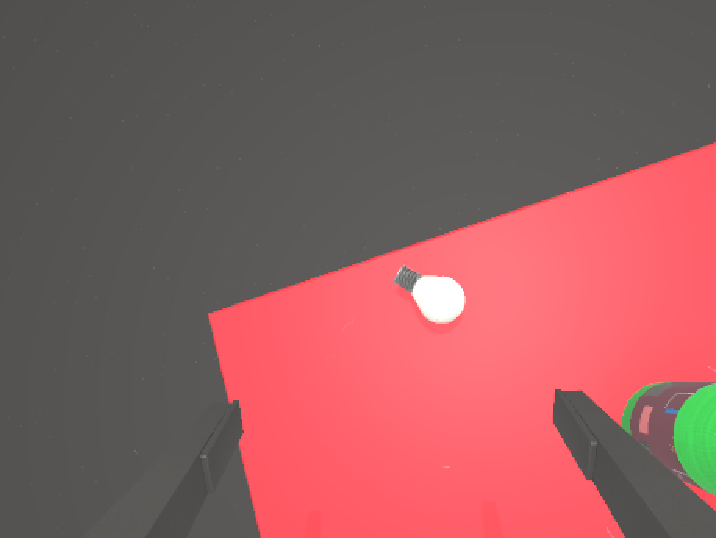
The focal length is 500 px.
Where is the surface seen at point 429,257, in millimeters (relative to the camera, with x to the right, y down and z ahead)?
(48, -7, 328)

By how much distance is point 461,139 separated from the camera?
4.285ft

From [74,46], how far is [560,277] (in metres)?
1.775

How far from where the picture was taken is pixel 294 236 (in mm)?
1343

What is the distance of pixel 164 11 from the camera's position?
1.591 m

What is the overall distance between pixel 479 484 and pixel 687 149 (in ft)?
4.014

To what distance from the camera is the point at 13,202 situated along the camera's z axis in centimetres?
155.1

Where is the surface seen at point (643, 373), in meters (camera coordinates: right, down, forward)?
(0.172, 0.063, 0.284)

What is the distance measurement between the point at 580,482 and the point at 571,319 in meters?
0.097

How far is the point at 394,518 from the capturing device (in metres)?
0.295

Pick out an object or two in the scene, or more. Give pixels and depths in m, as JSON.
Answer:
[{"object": "bulb", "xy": [433, 294], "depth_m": 0.293}]

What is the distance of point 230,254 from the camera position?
1371 millimetres

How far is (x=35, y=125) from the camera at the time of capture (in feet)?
5.236

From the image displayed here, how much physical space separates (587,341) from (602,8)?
133.6cm

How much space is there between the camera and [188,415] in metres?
1.294
